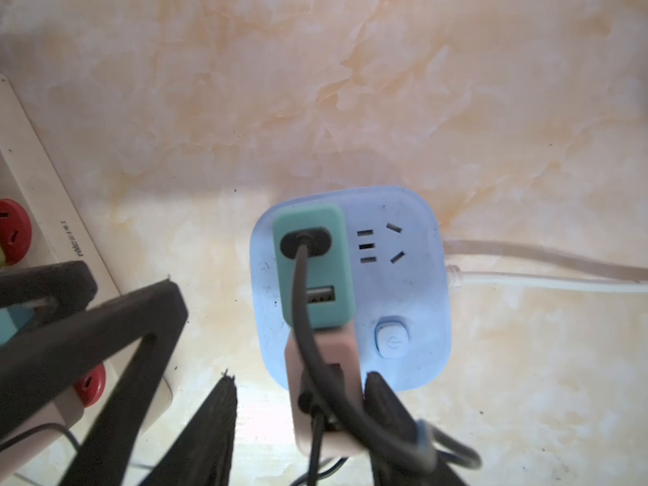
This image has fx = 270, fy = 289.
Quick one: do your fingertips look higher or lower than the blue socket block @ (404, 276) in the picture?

lower

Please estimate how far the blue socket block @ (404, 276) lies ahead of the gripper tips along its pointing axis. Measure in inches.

approx. 2.0 in

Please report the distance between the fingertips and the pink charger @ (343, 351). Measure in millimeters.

approx. 20 mm

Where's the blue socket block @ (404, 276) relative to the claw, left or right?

right

